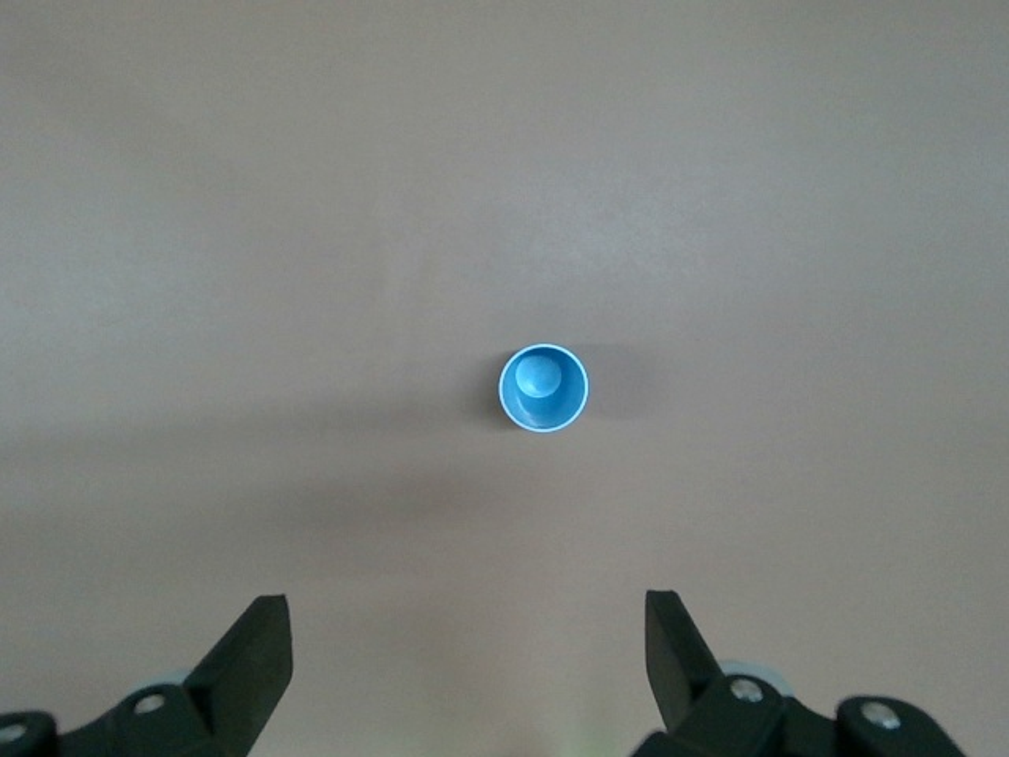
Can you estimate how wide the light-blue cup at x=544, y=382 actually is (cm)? 8.8 centimetres
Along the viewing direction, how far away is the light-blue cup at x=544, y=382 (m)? 0.633 metres
